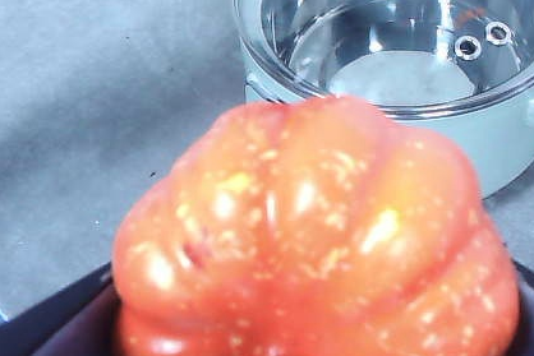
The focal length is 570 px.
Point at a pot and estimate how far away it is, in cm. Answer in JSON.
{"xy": [477, 140], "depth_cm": 35.9}
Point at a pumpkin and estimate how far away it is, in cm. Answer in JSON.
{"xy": [317, 289], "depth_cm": 8.4}
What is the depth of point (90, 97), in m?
0.56
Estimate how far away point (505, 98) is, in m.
0.34
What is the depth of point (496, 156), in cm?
38.2
